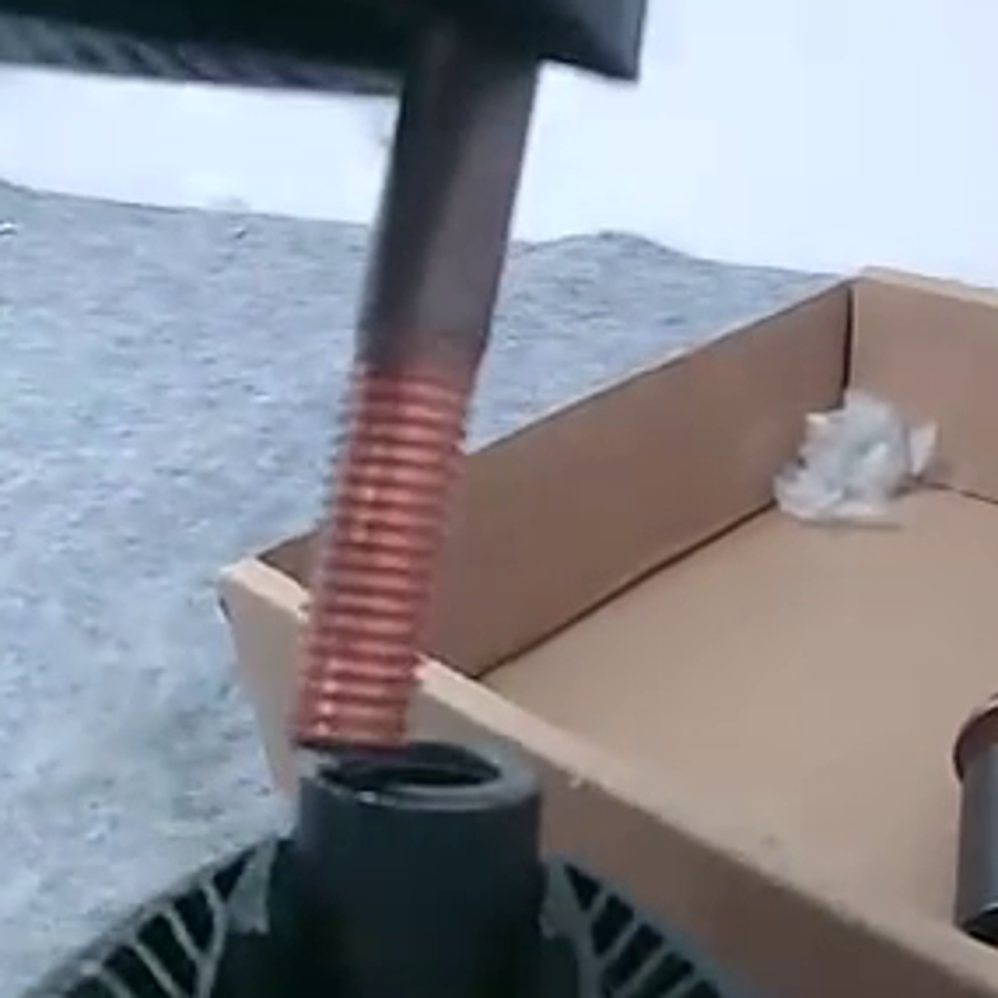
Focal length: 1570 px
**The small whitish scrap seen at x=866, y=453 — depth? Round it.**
~31 cm.

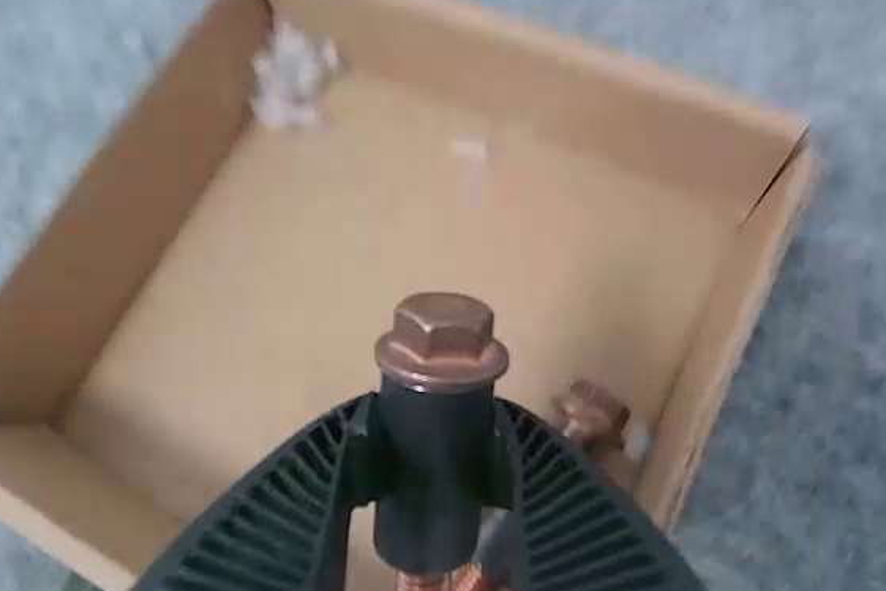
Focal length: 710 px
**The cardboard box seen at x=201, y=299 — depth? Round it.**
~21 cm.

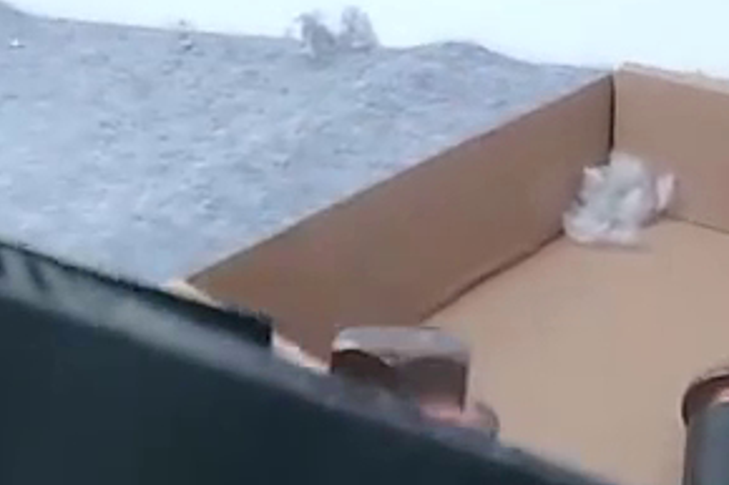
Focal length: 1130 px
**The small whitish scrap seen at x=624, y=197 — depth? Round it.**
~31 cm.

